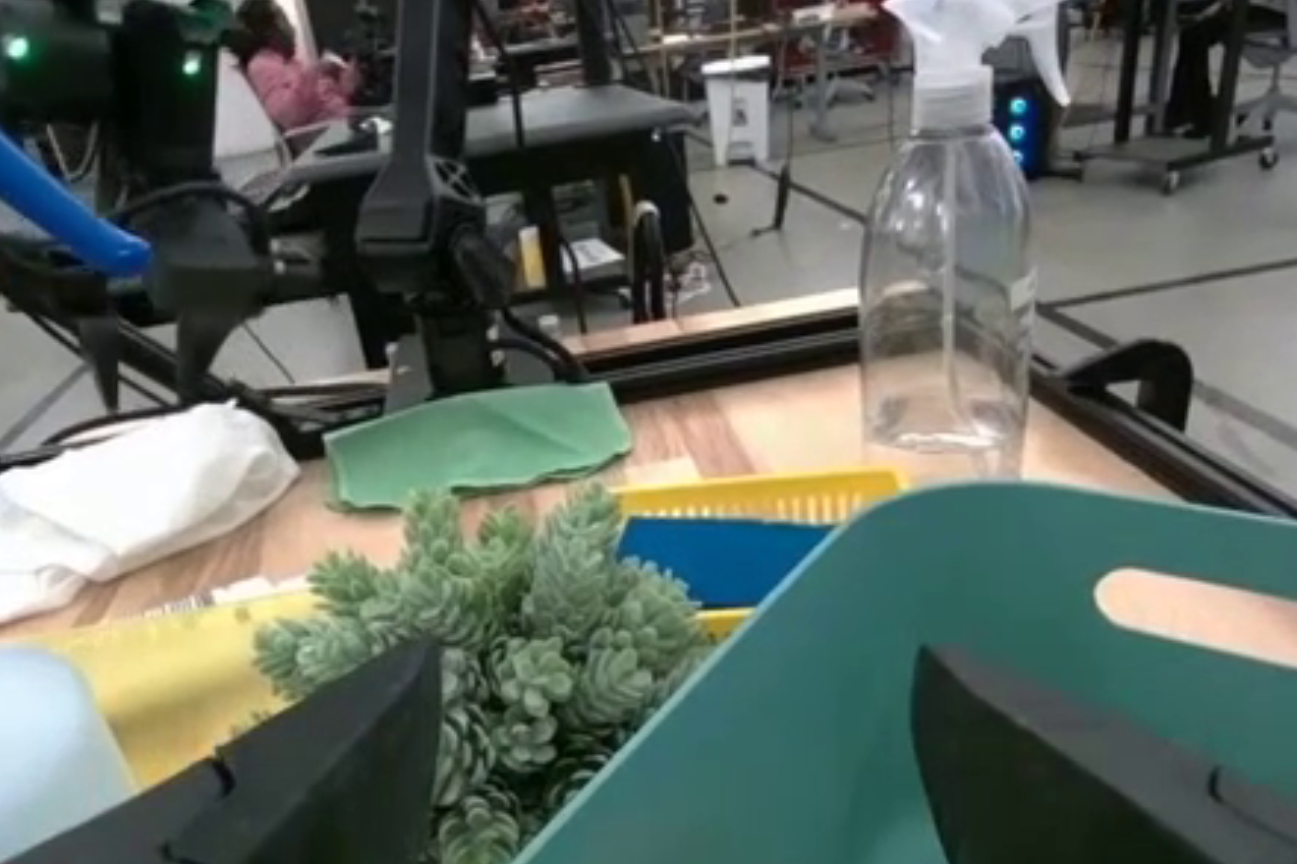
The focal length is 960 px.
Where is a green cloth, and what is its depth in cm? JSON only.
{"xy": [514, 437], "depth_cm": 64.3}
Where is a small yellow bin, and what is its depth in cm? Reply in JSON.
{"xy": [803, 496], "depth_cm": 44.5}
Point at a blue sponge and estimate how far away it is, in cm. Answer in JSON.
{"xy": [729, 558], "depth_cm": 40.1}
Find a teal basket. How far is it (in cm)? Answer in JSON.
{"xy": [744, 833], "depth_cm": 24.9}
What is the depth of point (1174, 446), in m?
0.510
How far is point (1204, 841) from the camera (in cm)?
6.3
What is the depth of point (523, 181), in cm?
108.4
